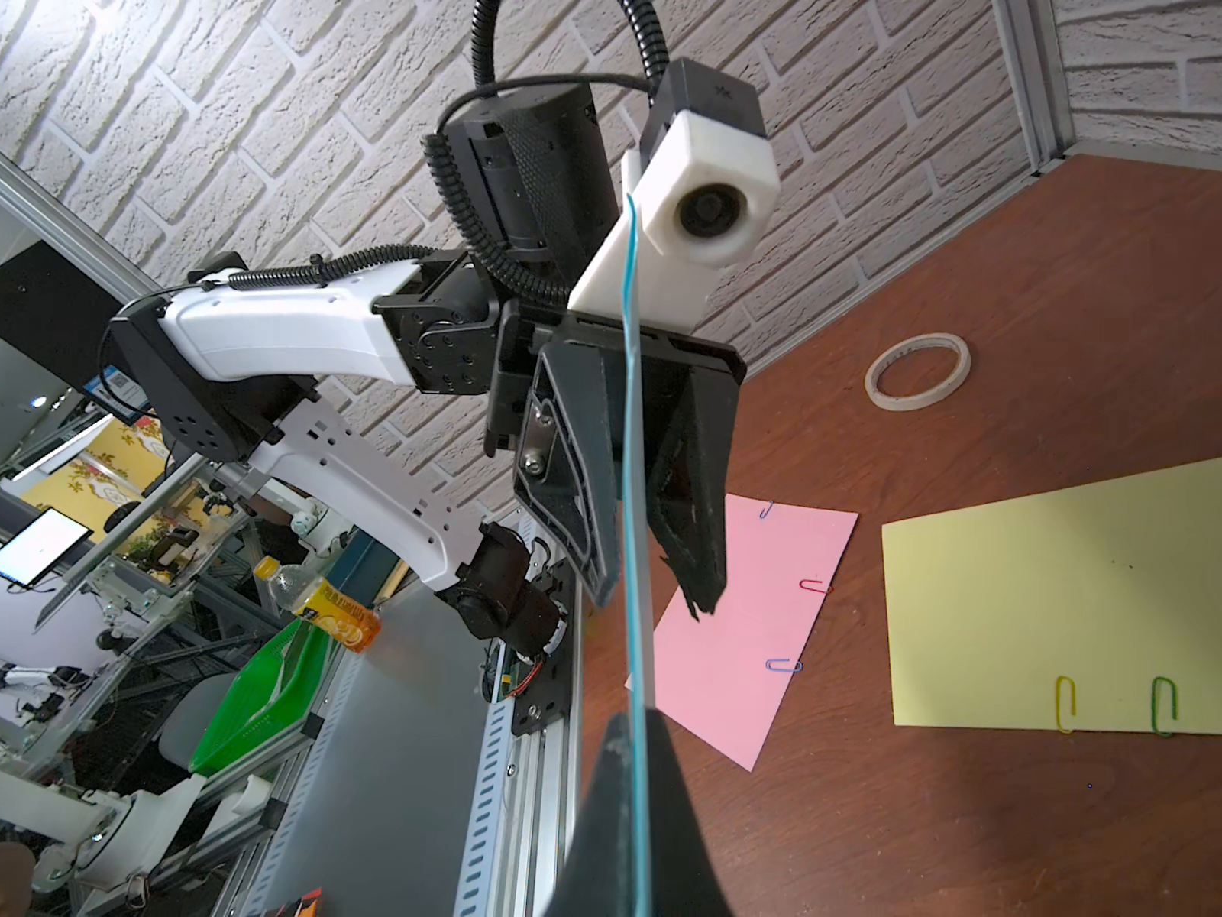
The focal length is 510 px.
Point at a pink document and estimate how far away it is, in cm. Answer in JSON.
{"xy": [749, 627], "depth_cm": 43.4}
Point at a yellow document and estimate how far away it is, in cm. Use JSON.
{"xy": [1106, 604], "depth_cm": 29.6}
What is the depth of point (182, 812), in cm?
79.5
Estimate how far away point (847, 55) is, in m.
0.59
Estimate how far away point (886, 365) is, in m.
0.54
